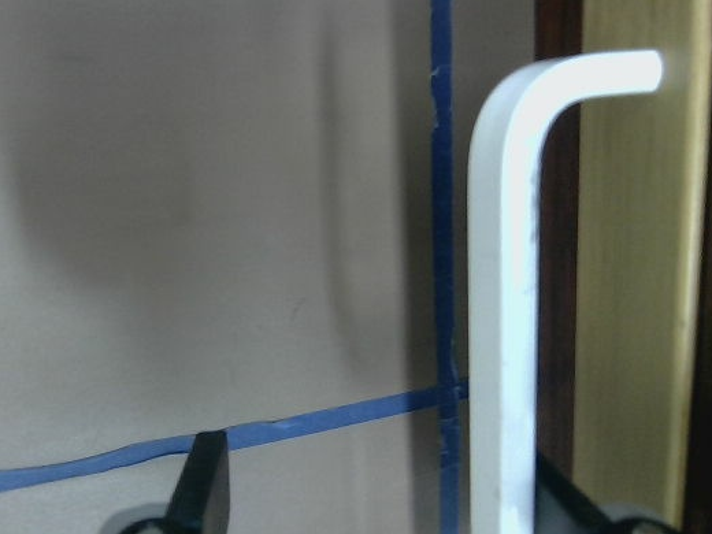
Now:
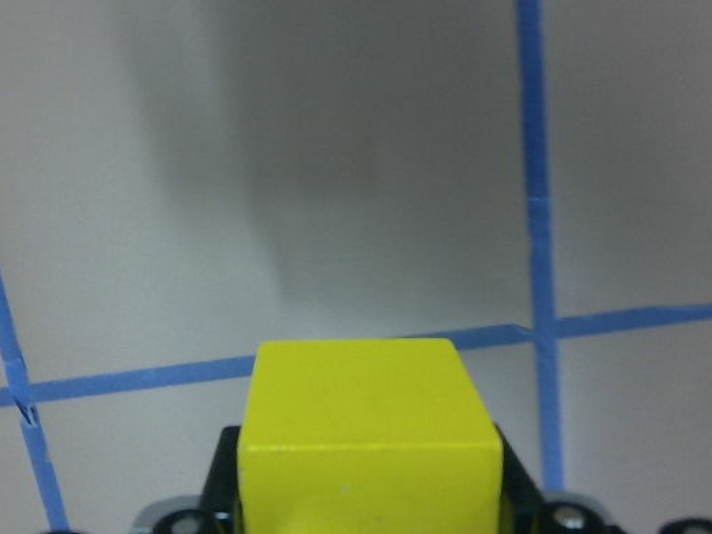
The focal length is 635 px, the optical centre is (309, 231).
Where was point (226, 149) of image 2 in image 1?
out of view
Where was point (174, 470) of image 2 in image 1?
out of view
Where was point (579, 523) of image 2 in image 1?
on the gripper
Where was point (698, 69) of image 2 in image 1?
[9, 209]
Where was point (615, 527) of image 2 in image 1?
on the gripper
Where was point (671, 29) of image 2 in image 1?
out of view
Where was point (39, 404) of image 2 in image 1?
out of view
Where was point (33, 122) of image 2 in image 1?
out of view
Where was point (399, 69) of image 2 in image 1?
out of view
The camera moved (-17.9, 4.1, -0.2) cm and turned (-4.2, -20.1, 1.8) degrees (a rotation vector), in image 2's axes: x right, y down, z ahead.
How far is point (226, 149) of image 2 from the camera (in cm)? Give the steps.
In image 1: out of view, so can't triangulate
Depth by eye ≈ 26.6 cm
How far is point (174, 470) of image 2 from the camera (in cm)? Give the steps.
In image 1: out of view, so can't triangulate
Depth by eye ≈ 30.1 cm
